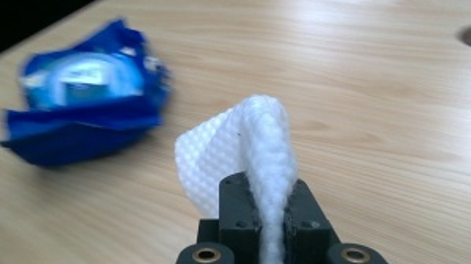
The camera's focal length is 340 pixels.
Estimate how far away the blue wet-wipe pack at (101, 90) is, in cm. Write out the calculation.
Actual size ≈ 14.0 cm
Opposite edges: (8, 132), (163, 64)
Apparent size = √((163 - 8)² + (132 - 64)²) = 169 px
Depth = focal length · actual size / apparent size = 340 · 14.0 / 169 = 28.2 cm
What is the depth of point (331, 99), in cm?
27.4
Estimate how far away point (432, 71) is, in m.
0.28
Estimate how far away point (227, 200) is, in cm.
9.2
